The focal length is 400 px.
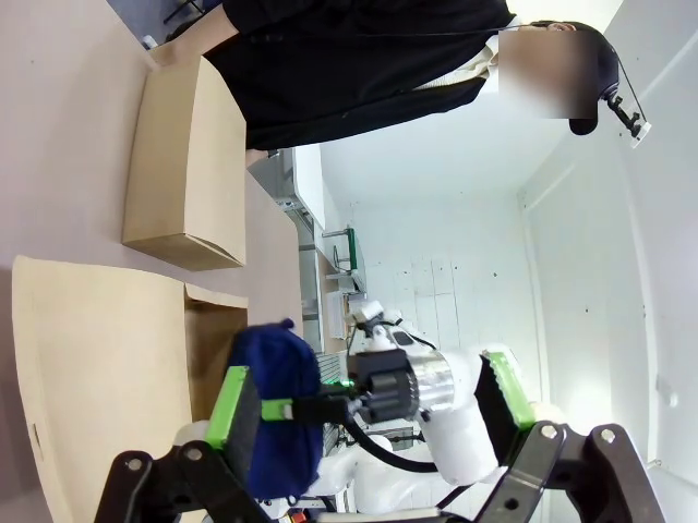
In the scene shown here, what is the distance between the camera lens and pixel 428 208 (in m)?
3.36

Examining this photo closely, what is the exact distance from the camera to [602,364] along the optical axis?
2.07m

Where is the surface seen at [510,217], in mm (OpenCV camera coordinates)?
(1419, -437, 3252)

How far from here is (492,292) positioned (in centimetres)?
308.8

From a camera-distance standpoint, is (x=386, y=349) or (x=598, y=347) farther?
(x=598, y=347)

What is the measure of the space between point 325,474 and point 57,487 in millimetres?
903

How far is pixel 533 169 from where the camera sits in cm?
292.3

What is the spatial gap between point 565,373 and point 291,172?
2.37 metres

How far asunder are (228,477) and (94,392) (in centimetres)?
22.0

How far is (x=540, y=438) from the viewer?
0.291 ft

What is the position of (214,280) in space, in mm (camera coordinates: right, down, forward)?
(-225, 22, 636)

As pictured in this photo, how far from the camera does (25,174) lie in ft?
0.83

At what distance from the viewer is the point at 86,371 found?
0.23 meters

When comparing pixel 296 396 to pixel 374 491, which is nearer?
pixel 296 396

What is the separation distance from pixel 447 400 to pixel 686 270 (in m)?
1.69

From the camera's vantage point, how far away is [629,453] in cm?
7.8

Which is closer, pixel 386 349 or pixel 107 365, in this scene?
pixel 107 365

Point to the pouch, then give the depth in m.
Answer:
(279, 381), 0.429 m
